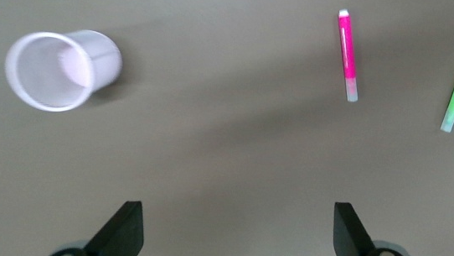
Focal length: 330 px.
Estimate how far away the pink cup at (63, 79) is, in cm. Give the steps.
Real size ≈ 9.2 cm
Edges: (62, 33), (65, 110)
Size in pixels = √((65 - 62)² + (110 - 33)²) = 77 px
Distance = focal length · real size / size in pixels = 330 · 9.2 / 77 = 39.4 cm
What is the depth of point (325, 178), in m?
0.512
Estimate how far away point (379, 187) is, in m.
0.521
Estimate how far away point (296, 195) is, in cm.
51.8
